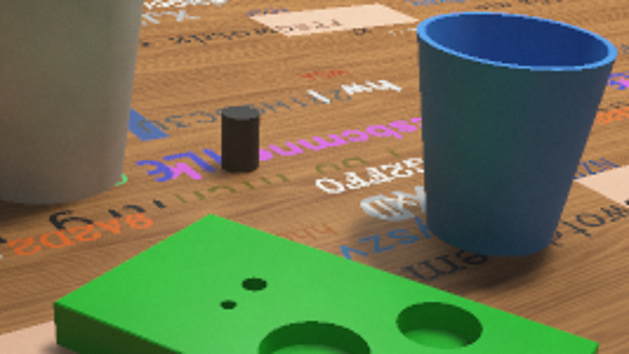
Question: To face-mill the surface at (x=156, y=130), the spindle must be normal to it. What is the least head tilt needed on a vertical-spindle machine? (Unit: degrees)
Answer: 0°

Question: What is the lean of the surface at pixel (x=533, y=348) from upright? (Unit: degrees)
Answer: 90°

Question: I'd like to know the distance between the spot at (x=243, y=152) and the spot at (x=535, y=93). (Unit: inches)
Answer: 6 in

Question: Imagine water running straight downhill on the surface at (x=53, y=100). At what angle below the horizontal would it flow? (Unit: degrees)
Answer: 82°

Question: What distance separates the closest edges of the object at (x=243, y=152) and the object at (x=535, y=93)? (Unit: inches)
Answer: 3 in

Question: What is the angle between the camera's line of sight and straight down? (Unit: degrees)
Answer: 66°

